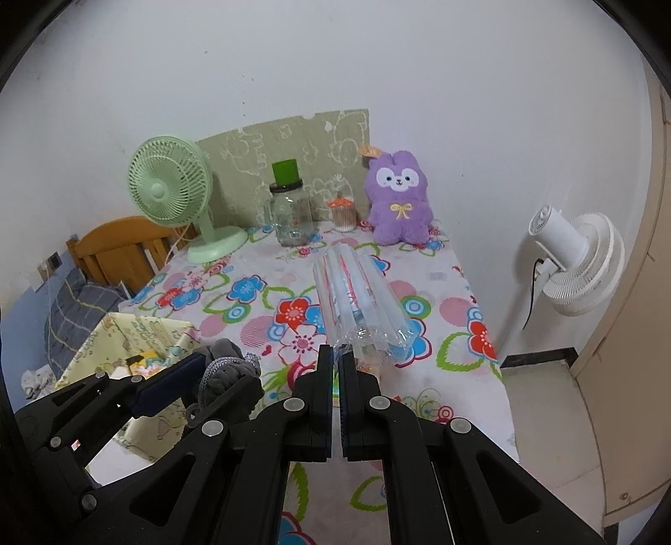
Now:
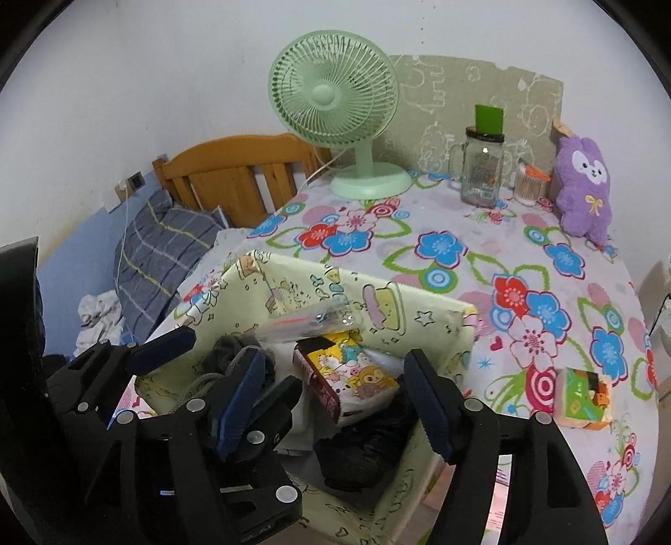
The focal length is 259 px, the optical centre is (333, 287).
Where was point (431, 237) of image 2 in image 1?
[242, 283]
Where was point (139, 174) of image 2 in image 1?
[56, 254]
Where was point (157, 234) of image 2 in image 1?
[75, 310]
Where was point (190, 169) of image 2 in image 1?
[96, 248]
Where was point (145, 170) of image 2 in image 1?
[61, 250]
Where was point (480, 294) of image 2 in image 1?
[264, 317]
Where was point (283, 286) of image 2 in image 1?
[126, 332]
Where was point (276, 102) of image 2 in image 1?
[134, 197]
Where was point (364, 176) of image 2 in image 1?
[208, 242]
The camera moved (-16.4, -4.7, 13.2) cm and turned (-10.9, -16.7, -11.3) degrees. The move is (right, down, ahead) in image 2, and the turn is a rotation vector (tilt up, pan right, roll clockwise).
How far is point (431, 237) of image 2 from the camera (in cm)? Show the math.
In image 1: (242, 283)
Lens distortion: too large to triangulate
Estimated depth ≈ 35.7 cm
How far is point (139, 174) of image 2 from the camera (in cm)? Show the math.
In image 1: (56, 254)
Lens distortion: too large to triangulate
Estimated depth ≈ 91.9 cm
